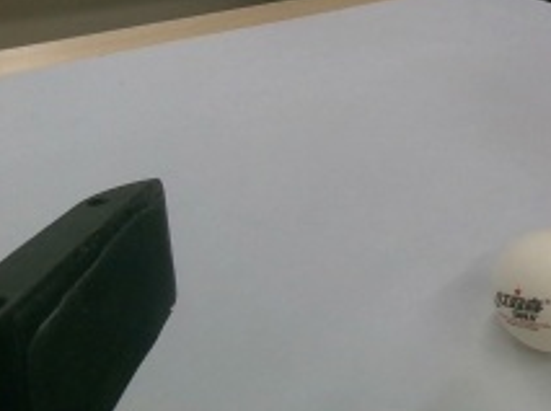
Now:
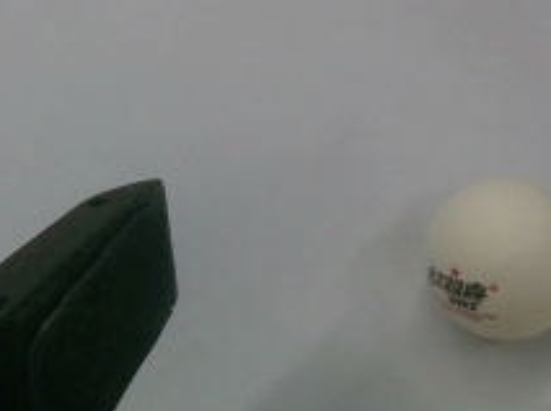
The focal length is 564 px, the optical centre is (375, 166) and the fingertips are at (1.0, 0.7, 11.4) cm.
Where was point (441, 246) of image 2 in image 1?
[504, 277]
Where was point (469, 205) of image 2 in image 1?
[525, 243]
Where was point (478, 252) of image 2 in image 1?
[535, 275]
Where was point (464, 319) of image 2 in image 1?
[524, 330]
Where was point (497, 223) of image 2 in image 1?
[549, 254]
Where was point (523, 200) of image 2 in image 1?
out of view
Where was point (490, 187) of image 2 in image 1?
[540, 233]
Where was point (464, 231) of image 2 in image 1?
[523, 260]
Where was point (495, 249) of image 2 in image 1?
[548, 272]
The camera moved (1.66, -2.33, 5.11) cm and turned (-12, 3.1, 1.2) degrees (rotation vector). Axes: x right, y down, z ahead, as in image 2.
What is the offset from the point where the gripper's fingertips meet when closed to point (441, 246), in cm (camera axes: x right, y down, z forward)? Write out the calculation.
In image 1: (504, 277)
Lens distortion: small
Without the rotation = (504, 277) rotated by (12, -3.1, -1.2) degrees = (471, 155)
Shift in y = 155 - 246 = -91 px
Pixels from centre = 155 - 166 = -11 px
Depth = (focal length * move down - pixels from centre * move ahead) / shift = (564 * (-2.33) - (-11) * 5.11) / (-91) = (-1314.12 - (-56.21)) / (-91) = -1257.91 / (-91) = 13.8 cm
Right of the camera = (x - centre x) * depth / focal length = (441 - 375) * 13.8 / 564 = 1.6 cm
Down from the camera = (y - centre y) * depth / focal length = (246 - 166) * 13.8 / 564 = 2.0 cm
From the fingertips = (right, down, depth) - fingertips = (1.6, 2.0, 13.8) - (1.0, 0.7, 11.4) = (0.6, 1.3, 2.4) cm
Is that point where the fingertips would close? no
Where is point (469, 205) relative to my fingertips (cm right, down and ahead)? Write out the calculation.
In image 1: (525, 243)
Lens distortion: small
Without the rotation = (525, 243) rotated by (12, -3.1, -1.2) degrees = (492, 121)
Shift in y = 121 - 205 = -84 px
Pixels from centre = 121 - 166 = -45 px
Depth = (focal length * move down - pixels from centre * move ahead) / shift = (564 * (-2.33) - (-45) * 5.11) / (-84) = (-1314.12 - (-229.95)) / (-84) = -1084.17 / (-84) = 12.9 cm
Right of the camera = (x - centre x) * depth / focal length = (469 - 375) * 12.9 / 564 = 2.2 cm
Down from the camera = (y - centre y) * depth / focal length = (205 - 166) * 12.9 / 564 = 0.9 cm
From the fingertips = (right, down, depth) - fingertips = (2.2, 0.9, 12.9) - (1.0, 0.7, 11.4) = (1.2, 0.2, 1.5) cm
Is that point where the fingertips would close? maybe
